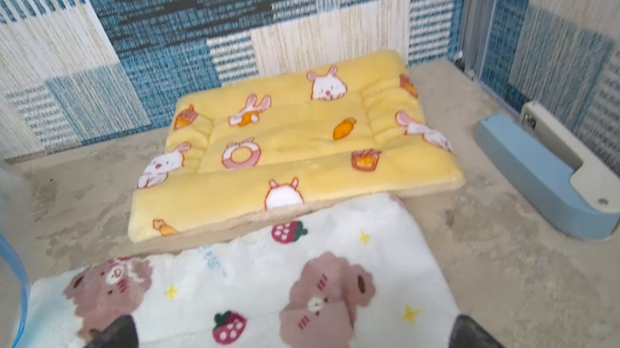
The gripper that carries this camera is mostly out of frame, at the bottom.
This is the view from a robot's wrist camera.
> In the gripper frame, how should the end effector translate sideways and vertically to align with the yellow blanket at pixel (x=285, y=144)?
1.5 cm left, 7.4 cm down
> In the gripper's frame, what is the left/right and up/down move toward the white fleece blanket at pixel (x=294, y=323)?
0.1 cm left, 12.7 cm down
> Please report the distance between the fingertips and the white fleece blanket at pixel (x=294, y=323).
16.4 cm
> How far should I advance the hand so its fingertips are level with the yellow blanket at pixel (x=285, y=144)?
29.9 cm
